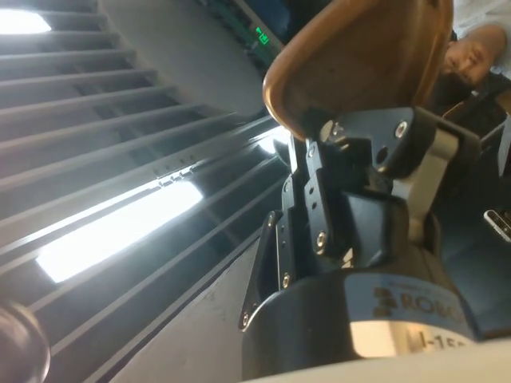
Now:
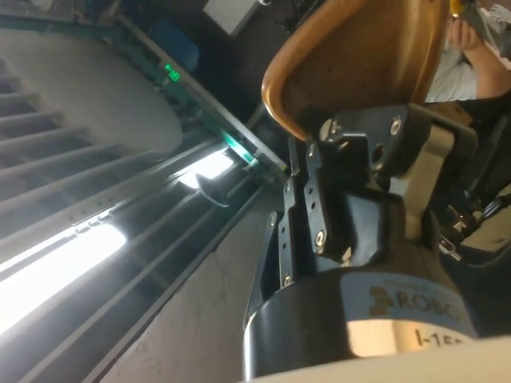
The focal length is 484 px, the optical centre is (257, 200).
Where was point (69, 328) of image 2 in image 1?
[147, 271]
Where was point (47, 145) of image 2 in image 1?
[139, 101]
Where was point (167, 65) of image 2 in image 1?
[257, 27]
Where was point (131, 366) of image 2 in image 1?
[198, 312]
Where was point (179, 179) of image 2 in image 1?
[258, 143]
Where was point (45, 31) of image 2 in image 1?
out of view
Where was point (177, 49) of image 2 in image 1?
[269, 11]
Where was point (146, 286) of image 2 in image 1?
[218, 242]
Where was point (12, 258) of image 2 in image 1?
[102, 202]
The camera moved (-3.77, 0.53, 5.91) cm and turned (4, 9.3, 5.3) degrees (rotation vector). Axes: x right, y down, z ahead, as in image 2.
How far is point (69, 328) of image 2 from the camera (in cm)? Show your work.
In image 1: (147, 271)
Lens distortion: small
Without the rotation = (147, 271) rotated by (-4, -9.3, -5.3) degrees = (68, 325)
Disparity in y = 325 − 328 = -3 px, too small to triangulate
Depth by eye ≈ 217.8 cm
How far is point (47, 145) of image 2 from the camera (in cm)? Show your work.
In image 1: (139, 101)
Lens distortion: small
Without the rotation = (139, 101) rotated by (-4, -9.3, -5.3) degrees = (46, 147)
Disparity in y = 147 − 145 = 2 px, too small to triangulate
Depth by eye ≈ 305.8 cm
